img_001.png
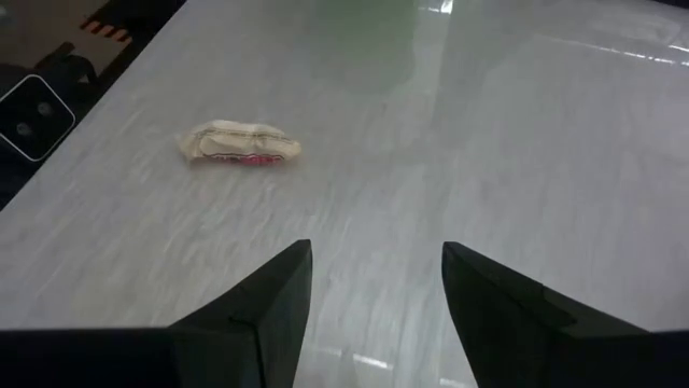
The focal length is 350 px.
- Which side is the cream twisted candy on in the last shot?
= left
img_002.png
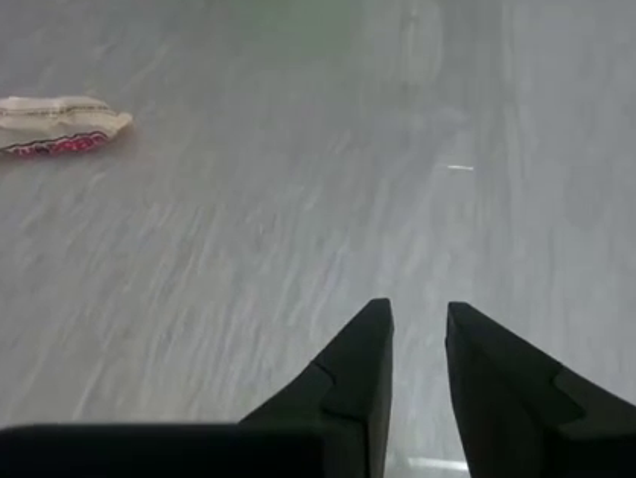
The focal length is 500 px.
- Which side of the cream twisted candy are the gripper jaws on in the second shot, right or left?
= right
